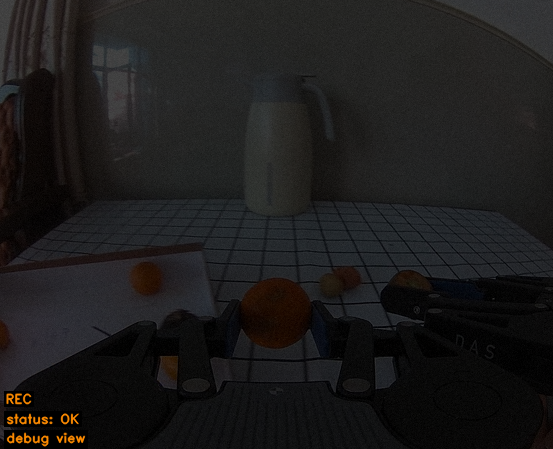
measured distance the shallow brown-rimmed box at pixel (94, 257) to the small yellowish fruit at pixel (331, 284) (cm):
29.1
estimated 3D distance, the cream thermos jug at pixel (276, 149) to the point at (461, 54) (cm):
59.2
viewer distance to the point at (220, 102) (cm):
58.3
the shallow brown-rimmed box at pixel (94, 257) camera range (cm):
28.4
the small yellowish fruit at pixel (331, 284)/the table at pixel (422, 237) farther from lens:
table
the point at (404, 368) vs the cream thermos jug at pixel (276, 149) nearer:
point at (404, 368)
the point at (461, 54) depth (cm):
49.5
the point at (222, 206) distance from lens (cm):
58.0
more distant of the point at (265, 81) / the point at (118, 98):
point at (118, 98)
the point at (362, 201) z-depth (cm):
65.8
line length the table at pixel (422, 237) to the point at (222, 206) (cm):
41.2
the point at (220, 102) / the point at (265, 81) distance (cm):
17.4
